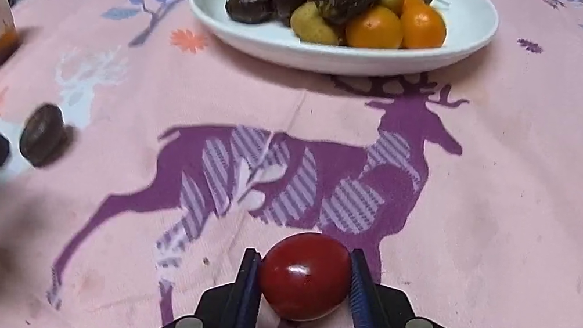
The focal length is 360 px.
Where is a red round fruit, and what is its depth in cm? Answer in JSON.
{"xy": [305, 283], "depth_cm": 10.9}
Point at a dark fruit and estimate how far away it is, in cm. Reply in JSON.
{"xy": [41, 134], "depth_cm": 17.3}
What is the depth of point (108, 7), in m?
0.326
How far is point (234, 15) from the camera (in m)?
0.261
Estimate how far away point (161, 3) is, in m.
0.323
